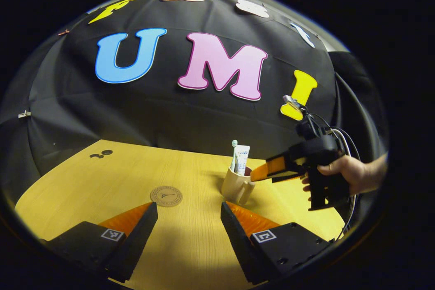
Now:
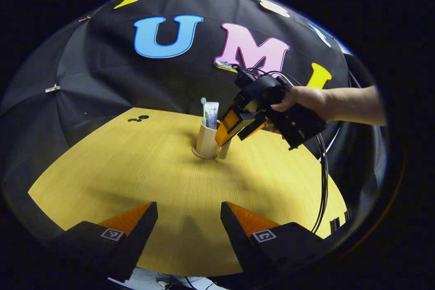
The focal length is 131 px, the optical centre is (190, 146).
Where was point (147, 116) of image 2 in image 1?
[111, 151]
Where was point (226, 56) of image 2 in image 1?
[191, 74]
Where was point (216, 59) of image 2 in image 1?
[180, 80]
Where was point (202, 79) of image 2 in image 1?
[166, 105]
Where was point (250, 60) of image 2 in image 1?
[221, 77]
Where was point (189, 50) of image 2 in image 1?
[149, 71]
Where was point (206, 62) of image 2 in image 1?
[169, 84]
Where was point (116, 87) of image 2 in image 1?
[80, 117]
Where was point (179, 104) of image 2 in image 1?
[146, 136]
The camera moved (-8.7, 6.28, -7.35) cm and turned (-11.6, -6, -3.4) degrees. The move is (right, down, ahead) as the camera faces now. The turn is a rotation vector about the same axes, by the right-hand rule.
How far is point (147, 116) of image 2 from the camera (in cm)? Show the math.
Match in image 1: (111, 151)
Lens distortion: too large to triangulate
Depth by eye ≈ 60.4 cm
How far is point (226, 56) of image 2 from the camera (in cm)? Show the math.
Match in image 1: (191, 74)
Lens distortion: too large to triangulate
Depth by eye ≈ 43.4 cm
